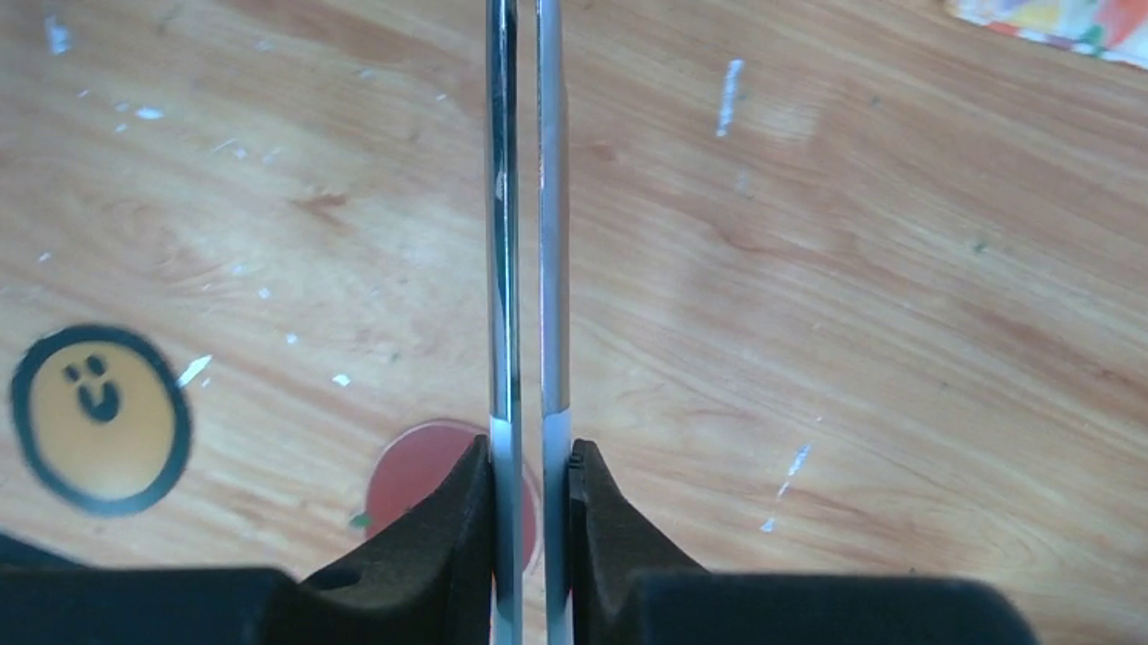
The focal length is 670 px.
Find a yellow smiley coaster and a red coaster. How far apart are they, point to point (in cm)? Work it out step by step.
Yellow smiley coaster: at (101, 410), depth: about 29.0 cm
Red coaster: at (420, 457), depth: about 28.4 cm
Offset across the image: about 14.3 cm
Depth offset = 29.0 - 28.4 = 0.6 cm
Total distance = sqrt(offset across the image^2 + depth offset^2) = sqrt(14.3^2 + 0.6^2) = 14.3 cm
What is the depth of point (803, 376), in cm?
26.1
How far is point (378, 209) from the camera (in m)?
0.258
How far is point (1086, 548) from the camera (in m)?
0.271
